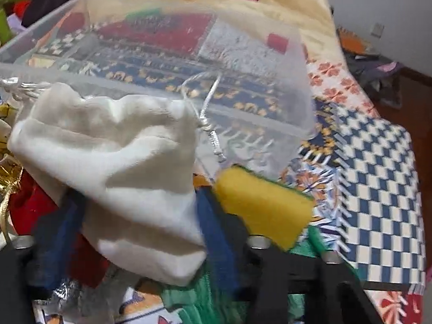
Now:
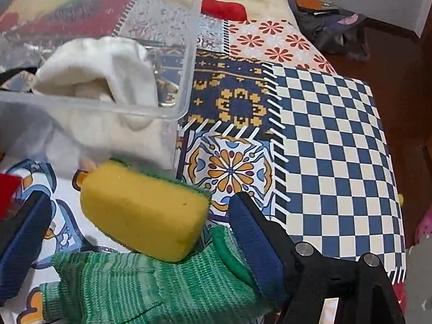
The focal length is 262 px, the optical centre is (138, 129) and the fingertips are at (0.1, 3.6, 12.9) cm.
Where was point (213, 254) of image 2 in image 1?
[309, 247]
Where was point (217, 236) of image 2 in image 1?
[313, 234]
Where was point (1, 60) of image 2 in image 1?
[89, 56]
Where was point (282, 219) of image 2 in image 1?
[345, 230]
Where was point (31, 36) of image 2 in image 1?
[116, 39]
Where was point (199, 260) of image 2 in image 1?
[299, 251]
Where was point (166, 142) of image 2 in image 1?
[281, 157]
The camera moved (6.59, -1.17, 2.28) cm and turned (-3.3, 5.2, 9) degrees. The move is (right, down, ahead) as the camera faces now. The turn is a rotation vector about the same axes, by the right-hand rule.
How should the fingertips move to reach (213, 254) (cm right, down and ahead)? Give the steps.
Same point in image 1: (309, 247)
Lens distortion: too large to triangulate
Depth ≈ 11.2 cm
Right of the camera ≈ 3.6 cm
Down from the camera ≈ 6.1 cm
From the fingertips = (right, down, depth) − fingertips = (3.6, 6.1, 11.2) − (0.1, 3.6, 12.9) = (3.5, 2.5, -1.7) cm
Would the fingertips close on that exact spot? no
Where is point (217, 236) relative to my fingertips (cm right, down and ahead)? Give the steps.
Same point in image 1: (313, 234)
Lens distortion: too large to triangulate
Depth ≈ 11.7 cm
Right of the camera ≈ 3.9 cm
Down from the camera ≈ 5.3 cm
From the fingertips = (right, down, depth) − fingertips = (3.9, 5.3, 11.7) − (0.1, 3.6, 12.9) = (3.8, 1.7, -1.2) cm
Would the fingertips close on that exact spot? maybe
